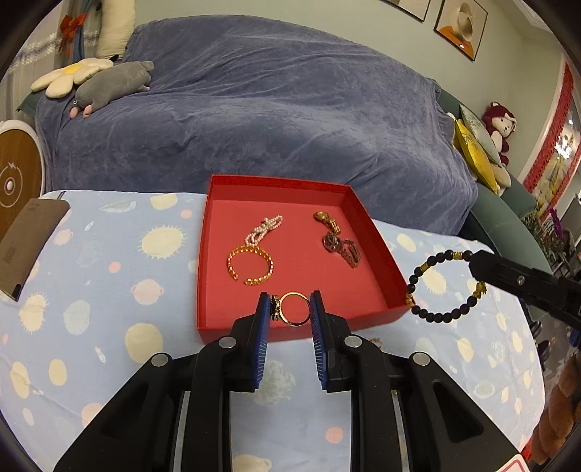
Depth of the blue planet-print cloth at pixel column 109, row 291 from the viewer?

~20.0 centimetres

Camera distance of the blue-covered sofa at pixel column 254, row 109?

~71.9 centimetres

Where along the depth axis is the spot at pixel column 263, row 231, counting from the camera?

~31.4 centimetres

